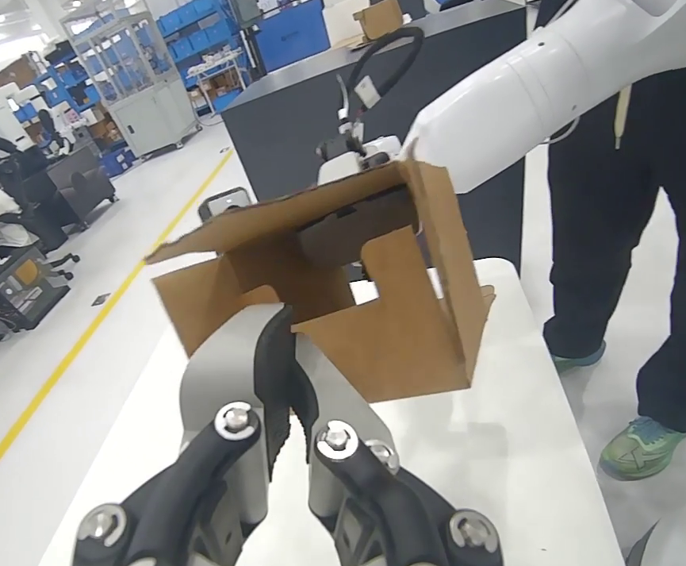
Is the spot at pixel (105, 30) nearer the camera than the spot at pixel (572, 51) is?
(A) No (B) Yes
A
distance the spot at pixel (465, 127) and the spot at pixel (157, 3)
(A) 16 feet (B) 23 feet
B
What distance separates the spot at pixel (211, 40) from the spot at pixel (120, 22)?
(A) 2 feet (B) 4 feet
B
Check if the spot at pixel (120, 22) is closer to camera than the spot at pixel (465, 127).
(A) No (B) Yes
A
